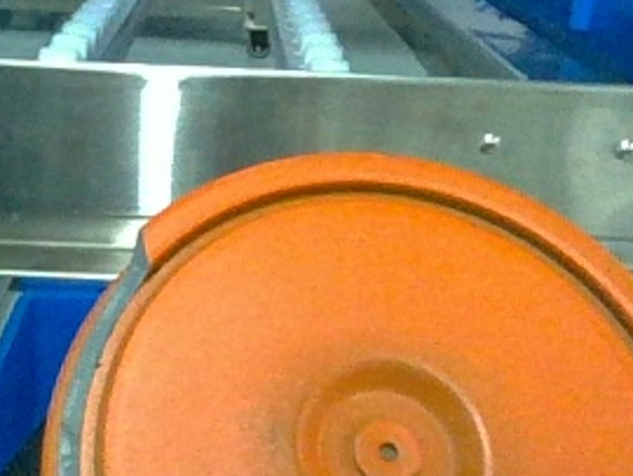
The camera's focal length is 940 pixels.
Is the spot at (535,170) nearer the camera than the spot at (477,291), or is it the reverse? Format: JSON
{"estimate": "spot at (477,291)"}
From the camera's viewpoint, is the spot at (266,449) closer in than the spot at (610,219)? Format: JSON
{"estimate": true}
How far is the glossy round orange plastic cap located at (404,460) from me, looking through this camera (cm)? Format: JSON
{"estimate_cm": 7}
Need to know the nearer one: the spot at (484,92) or the spot at (230,434). Format: JSON
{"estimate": "spot at (230,434)"}
Find the distance between the spot at (174,338) and the camera. Answer in cm. Format: JSON
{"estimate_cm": 7}
